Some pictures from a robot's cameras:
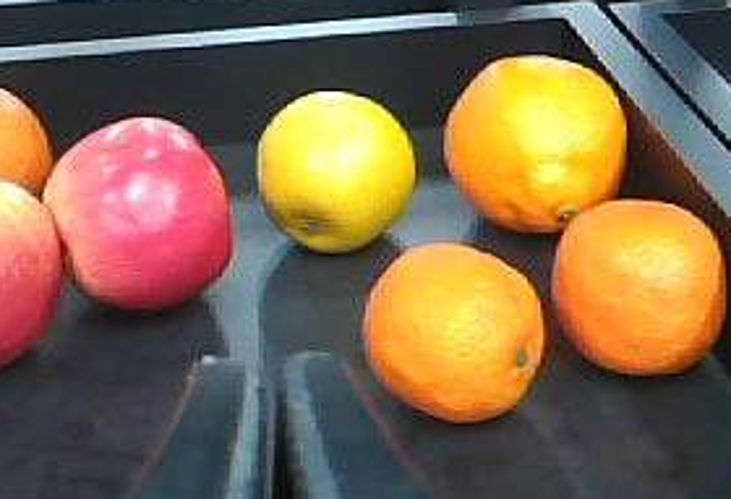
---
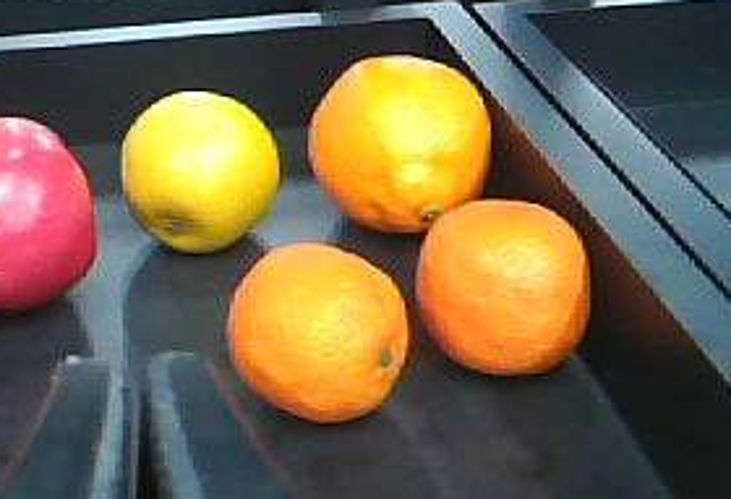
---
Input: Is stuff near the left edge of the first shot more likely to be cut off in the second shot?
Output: yes
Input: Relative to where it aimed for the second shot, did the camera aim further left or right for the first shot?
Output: left
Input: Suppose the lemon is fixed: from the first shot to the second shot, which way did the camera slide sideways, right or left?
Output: right
